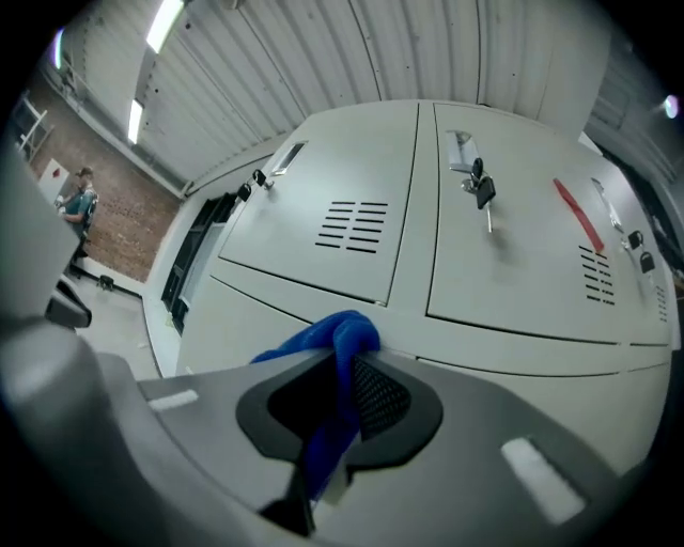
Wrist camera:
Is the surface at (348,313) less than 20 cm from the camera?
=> yes
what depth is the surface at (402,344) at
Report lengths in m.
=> 0.11 m
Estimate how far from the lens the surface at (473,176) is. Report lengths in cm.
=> 12 cm
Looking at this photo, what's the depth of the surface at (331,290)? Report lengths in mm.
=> 139 mm
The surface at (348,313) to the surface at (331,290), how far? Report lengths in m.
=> 0.03 m
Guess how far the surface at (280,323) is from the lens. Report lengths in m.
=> 0.14 m
